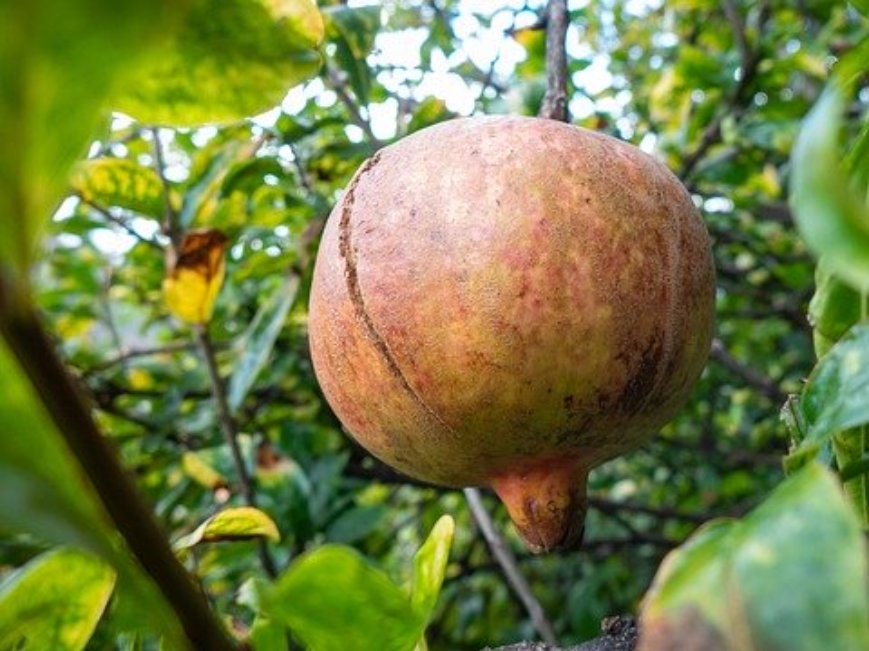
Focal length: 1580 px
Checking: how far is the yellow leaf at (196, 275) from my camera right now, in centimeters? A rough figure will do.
55cm.
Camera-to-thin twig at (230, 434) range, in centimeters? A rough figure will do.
58cm.
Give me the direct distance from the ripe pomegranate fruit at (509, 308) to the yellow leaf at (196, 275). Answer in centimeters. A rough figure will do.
21cm.
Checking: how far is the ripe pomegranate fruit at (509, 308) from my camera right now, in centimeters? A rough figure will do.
38cm.
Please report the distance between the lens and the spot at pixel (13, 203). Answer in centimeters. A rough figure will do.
27cm.
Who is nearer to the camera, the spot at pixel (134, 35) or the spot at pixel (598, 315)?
The spot at pixel (134, 35).
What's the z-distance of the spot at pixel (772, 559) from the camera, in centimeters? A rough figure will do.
28cm.
